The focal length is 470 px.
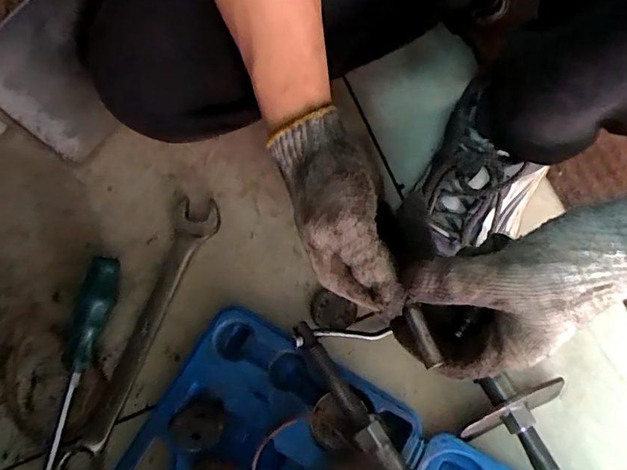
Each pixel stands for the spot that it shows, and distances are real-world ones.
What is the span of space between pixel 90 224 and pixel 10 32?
0.578ft

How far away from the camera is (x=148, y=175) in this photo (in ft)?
1.58

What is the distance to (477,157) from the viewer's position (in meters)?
0.35

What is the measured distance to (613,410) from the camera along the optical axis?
1.248 ft

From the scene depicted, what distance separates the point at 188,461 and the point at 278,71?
30.1 centimetres

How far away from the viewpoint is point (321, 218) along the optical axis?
0.28 meters

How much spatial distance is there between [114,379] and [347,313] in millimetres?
206

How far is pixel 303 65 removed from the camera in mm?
307

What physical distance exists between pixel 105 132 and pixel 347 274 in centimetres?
32.0

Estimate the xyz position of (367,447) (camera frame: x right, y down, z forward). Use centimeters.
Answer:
(4.1, 15.7, 34.5)

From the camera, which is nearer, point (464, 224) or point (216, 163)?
point (464, 224)

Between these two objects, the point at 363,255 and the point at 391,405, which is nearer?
the point at 363,255

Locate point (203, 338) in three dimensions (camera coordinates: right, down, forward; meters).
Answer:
(-0.089, 0.086, 0.398)

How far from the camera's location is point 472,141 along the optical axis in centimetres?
35.6

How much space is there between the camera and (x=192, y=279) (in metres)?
0.45

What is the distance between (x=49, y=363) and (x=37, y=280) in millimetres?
76

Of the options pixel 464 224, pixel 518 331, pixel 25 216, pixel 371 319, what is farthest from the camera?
pixel 25 216

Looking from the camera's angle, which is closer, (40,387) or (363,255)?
(363,255)

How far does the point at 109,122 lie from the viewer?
483 mm

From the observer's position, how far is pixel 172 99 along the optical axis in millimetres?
373

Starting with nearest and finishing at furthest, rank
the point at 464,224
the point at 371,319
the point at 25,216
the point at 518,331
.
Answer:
the point at 518,331
the point at 464,224
the point at 371,319
the point at 25,216

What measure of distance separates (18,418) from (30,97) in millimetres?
262

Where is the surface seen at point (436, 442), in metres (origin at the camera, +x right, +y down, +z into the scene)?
(0.099, 0.166, 0.369)
